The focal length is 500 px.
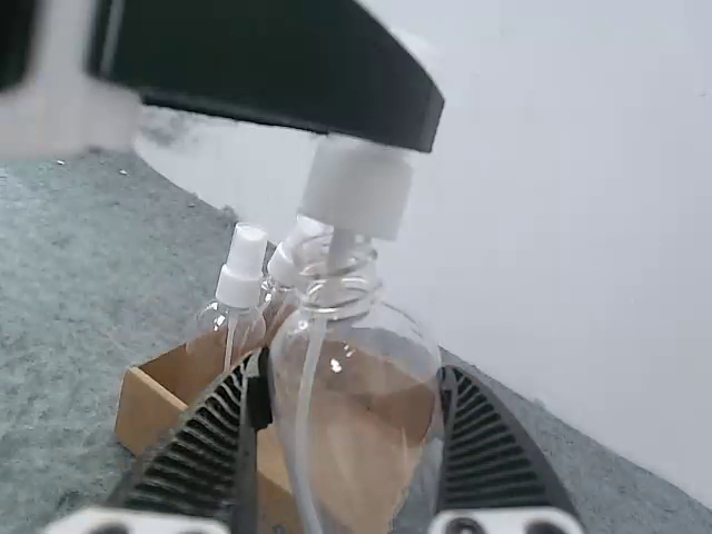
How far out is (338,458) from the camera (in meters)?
0.115

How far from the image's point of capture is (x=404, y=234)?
521 millimetres

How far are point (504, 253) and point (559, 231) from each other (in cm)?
5.2

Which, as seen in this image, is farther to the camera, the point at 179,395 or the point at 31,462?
the point at 179,395

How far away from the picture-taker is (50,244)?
0.448 m

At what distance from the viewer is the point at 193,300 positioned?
0.444 m

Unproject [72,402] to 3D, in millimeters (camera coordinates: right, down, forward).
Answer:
(-181, 82, 309)

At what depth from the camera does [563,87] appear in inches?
16.78

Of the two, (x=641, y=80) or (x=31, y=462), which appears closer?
(x=31, y=462)

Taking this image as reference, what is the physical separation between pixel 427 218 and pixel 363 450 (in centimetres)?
40.5

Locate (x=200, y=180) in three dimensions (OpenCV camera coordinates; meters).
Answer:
(-0.213, -0.112, 0.643)

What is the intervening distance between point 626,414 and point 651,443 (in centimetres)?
3.1

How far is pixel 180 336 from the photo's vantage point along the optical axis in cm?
39.4

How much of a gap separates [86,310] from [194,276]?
0.110 meters

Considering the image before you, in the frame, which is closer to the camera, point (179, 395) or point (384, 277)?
point (179, 395)

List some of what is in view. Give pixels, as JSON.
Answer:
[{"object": "clear bottle", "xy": [354, 413]}]

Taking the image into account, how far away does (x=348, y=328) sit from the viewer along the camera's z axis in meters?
0.109

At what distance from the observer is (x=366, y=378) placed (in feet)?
0.363
